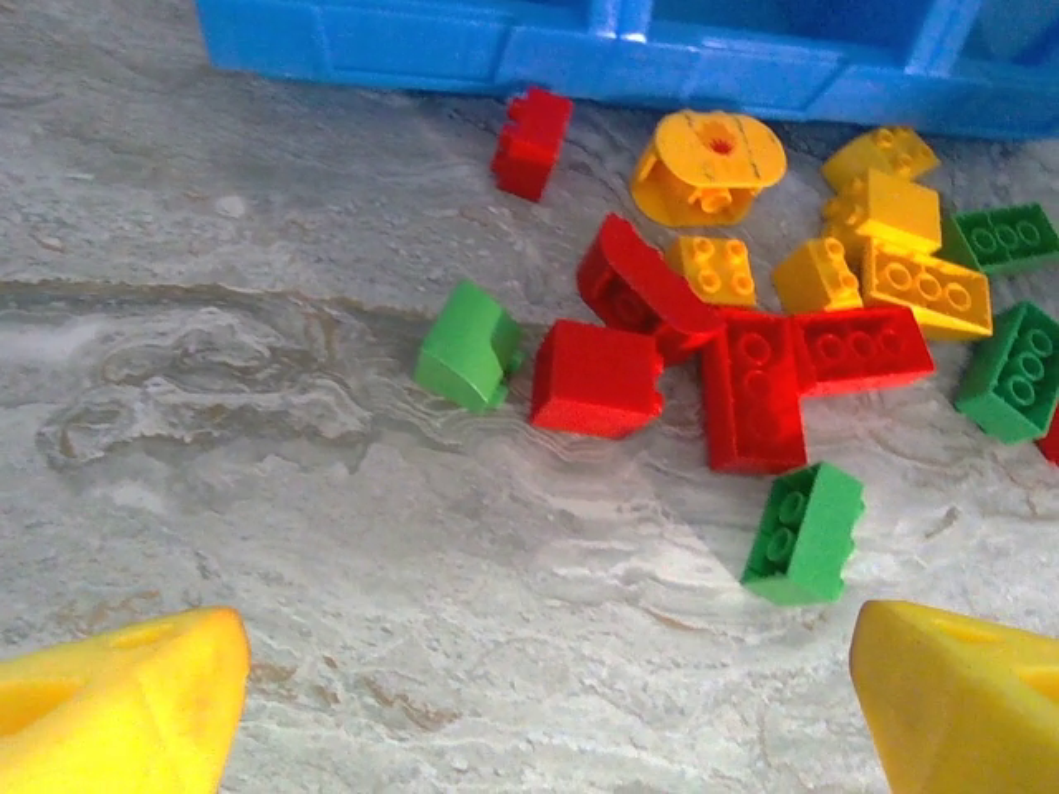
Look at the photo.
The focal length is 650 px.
Would a gripper entering from the left border of the photo reach the green brick at (1010, 387) sooner than one entering from the right border?
Options: no | yes
no
Which direction, left or right, should a viewer glance to move from the green brick at (1010, 387) over to the green lego at (803, 545) in this picture?
Options: right | left
left
If this photo were cropped to just its right half, would most of the green lego at (803, 545) survive the crop?
Options: no | yes
yes
If the blue tray at (957, 66) were pushed a little toward the right edge of the frame, would it get farther from the centre?
Options: no | yes
yes
